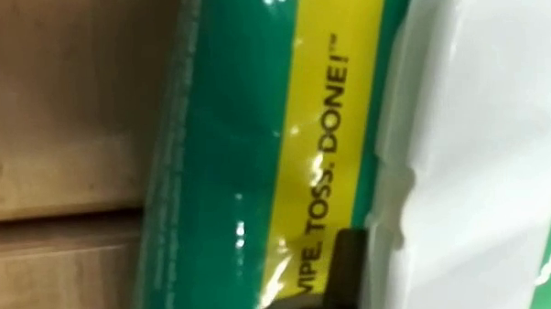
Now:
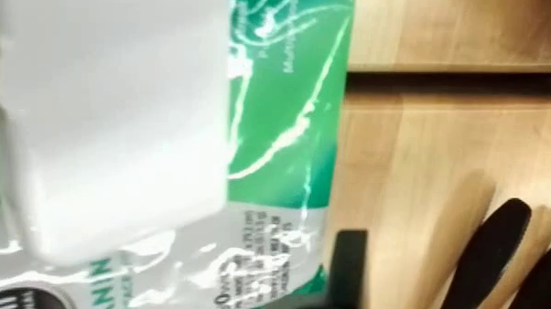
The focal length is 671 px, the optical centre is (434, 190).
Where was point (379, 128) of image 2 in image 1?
out of view
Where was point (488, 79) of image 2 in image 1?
out of view
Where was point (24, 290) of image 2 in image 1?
out of view
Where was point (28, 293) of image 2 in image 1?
out of view
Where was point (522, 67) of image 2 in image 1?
out of view
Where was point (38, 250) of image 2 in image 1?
out of view
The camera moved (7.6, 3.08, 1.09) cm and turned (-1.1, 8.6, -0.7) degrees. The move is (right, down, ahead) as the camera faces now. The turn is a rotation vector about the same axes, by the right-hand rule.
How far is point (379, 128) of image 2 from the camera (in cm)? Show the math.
In image 1: out of view, so can't triangulate
Depth by eye ≈ 28.9 cm
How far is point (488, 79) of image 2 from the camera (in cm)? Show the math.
In image 1: out of view, so can't triangulate
Depth by eye ≈ 32.5 cm
